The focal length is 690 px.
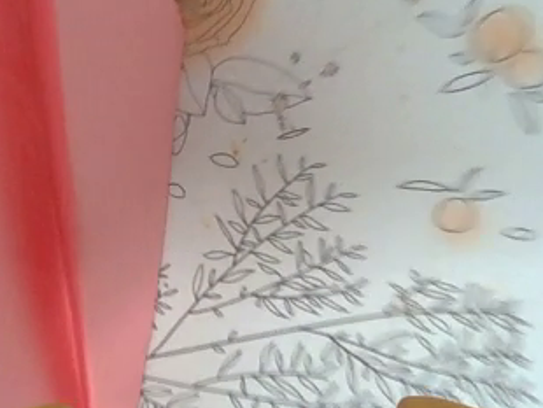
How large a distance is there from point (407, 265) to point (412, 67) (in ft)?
0.154

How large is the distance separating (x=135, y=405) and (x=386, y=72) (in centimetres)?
10.8

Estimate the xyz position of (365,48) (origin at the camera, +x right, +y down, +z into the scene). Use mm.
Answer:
(22, -38, 167)

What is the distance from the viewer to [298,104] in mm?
171

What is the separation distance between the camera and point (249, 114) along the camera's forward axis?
0.572 feet

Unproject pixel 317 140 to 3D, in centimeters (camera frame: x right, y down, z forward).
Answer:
(1.1, -1.6, 17.1)

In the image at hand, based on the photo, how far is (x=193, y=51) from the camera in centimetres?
17.7

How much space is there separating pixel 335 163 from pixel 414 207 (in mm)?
21

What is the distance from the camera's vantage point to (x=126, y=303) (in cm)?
17.2

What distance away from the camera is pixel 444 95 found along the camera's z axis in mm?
163

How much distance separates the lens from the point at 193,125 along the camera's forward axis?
0.583ft

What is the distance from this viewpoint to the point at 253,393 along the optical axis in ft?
0.583

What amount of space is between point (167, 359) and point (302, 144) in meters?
0.067

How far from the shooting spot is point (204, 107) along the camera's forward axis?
177 mm

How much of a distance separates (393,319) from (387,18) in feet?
0.236

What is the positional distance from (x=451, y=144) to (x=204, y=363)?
8.3 centimetres

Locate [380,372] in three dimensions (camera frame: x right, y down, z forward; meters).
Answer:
(0.026, 0.040, 0.170)

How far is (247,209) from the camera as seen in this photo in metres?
0.176
